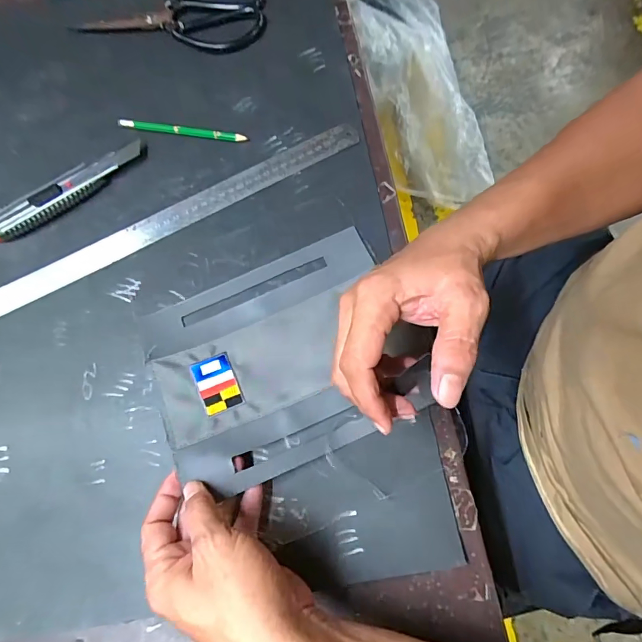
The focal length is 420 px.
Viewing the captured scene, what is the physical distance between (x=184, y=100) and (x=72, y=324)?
25.6 cm

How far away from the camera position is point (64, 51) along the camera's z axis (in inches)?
19.55

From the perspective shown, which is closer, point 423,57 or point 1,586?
point 1,586

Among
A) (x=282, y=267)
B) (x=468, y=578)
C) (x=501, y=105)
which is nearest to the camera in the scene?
(x=468, y=578)

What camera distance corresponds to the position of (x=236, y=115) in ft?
1.437

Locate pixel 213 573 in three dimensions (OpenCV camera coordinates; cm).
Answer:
(-6.2, 14.5, 24.1)

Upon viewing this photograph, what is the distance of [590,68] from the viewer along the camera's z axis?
144.6 centimetres

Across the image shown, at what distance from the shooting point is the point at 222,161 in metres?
0.430

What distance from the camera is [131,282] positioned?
395 mm

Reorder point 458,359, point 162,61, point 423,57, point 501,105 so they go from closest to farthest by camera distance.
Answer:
1. point 458,359
2. point 162,61
3. point 423,57
4. point 501,105

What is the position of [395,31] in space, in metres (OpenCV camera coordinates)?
(0.212, -0.828, 1.199)

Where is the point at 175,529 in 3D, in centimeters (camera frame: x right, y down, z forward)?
(-10.2, 14.6, 29.4)

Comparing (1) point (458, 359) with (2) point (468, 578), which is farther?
(2) point (468, 578)

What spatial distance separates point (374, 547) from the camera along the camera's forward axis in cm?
31.7

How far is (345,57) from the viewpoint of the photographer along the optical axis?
0.469m

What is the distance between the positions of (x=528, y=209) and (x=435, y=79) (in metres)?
1.152

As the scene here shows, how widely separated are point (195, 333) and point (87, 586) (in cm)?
20.9

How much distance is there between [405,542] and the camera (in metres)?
0.316

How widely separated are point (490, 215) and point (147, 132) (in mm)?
358

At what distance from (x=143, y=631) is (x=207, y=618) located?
4.73 inches

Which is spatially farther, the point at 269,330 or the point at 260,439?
the point at 269,330

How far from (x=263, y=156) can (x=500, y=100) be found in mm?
1296

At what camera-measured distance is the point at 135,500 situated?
0.337 m
